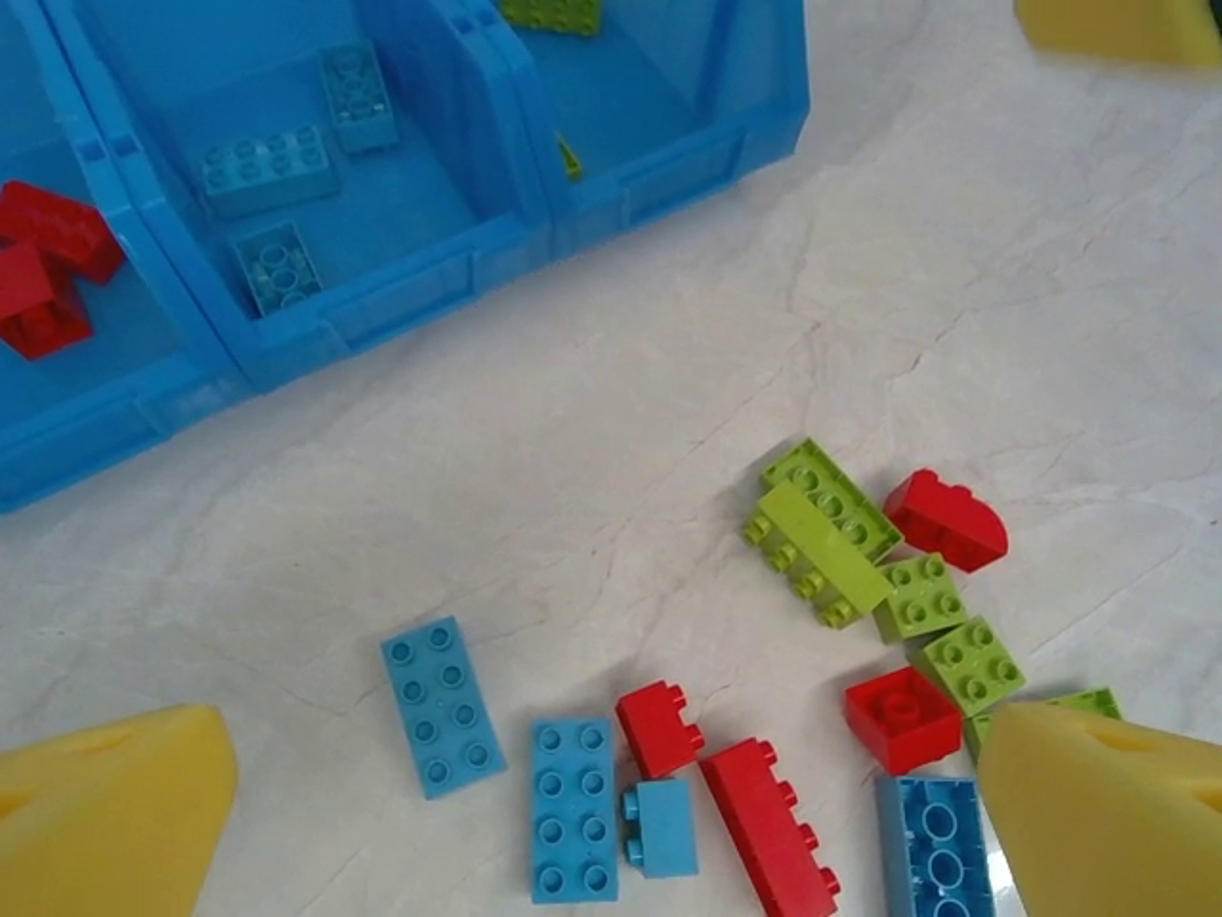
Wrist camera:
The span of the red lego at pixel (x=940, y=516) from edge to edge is 3.2 cm.
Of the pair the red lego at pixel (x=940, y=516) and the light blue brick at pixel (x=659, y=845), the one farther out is the red lego.
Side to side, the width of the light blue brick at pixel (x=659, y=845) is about 2.2 cm.
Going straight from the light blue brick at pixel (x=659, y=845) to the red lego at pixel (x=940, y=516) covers 17.8 cm.
